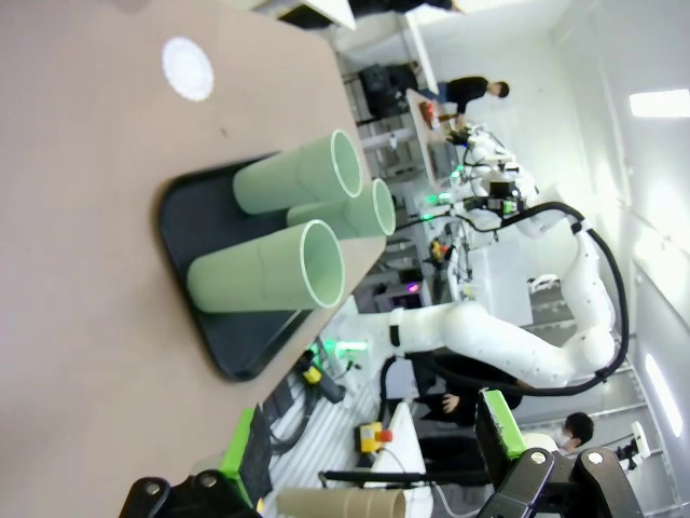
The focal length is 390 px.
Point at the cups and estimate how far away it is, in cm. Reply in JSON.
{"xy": [268, 275], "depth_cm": 36.0}
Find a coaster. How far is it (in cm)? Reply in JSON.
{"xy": [187, 69], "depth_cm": 45.2}
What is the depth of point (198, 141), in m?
0.47
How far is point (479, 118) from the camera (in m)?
4.67
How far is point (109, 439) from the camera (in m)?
0.29
